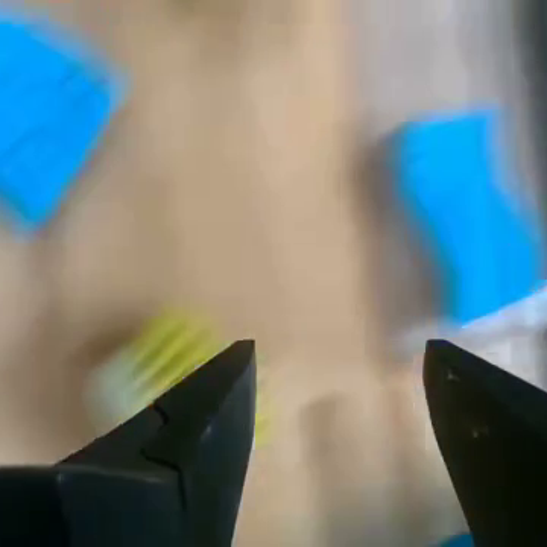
How far in the gripper's pointing direction does the yellow-green brush at pixel (163, 357) lie beyond the fingertips? I need it in mm. Roughly is fine. Number only.
Answer: 62
Say whether the arm needs to shift left or right to align with the yellow-green brush at pixel (163, 357).
Answer: left
Give the up/down error between the gripper's forward axis and the yellow-green brush at pixel (163, 357), measured in the wrist camera view. I need it in mm. Roughly is fine. Number only. Count up as positive.
Answer: -37
